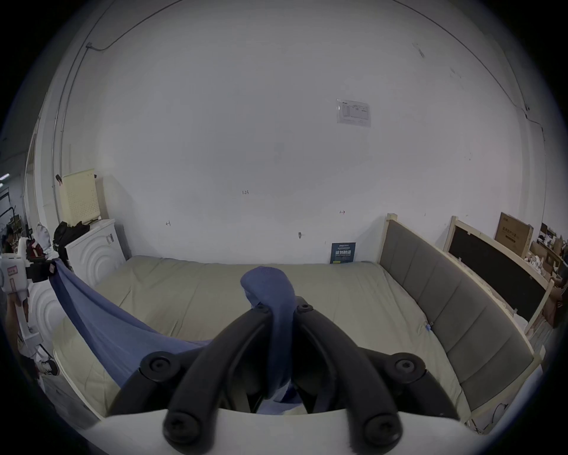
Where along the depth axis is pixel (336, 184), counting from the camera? 966 millimetres.
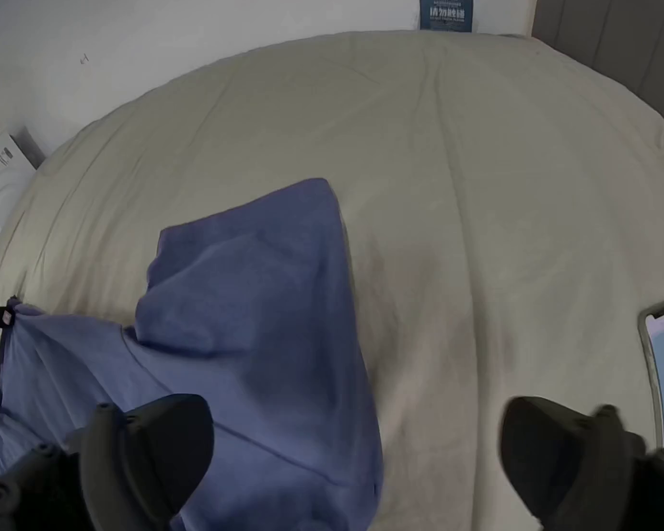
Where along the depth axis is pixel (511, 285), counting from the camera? 144 millimetres.
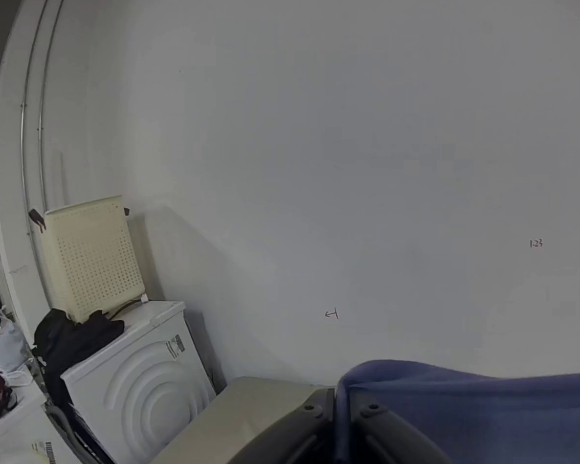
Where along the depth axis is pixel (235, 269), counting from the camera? 1026 millimetres.
